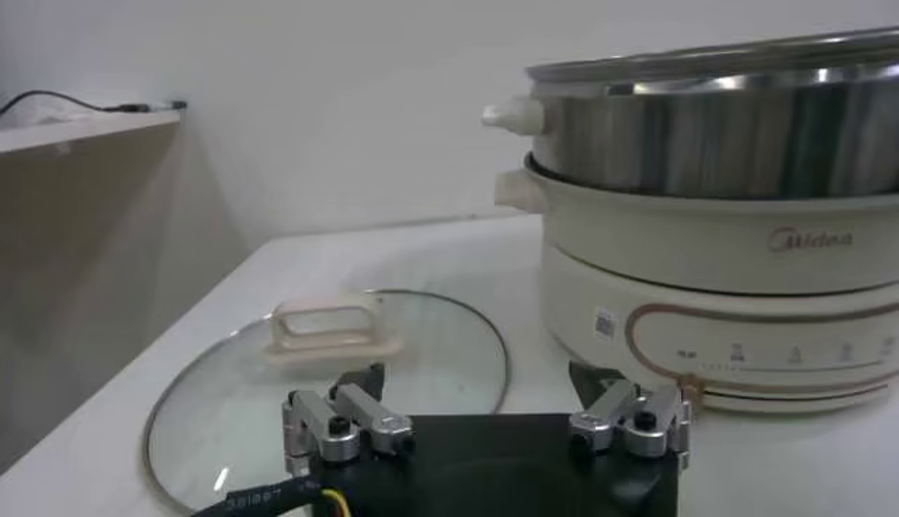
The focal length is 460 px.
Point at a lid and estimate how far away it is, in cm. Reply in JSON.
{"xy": [214, 439], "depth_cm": 32.5}
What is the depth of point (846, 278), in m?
0.245
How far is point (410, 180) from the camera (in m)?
0.717
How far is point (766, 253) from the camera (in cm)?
24.7
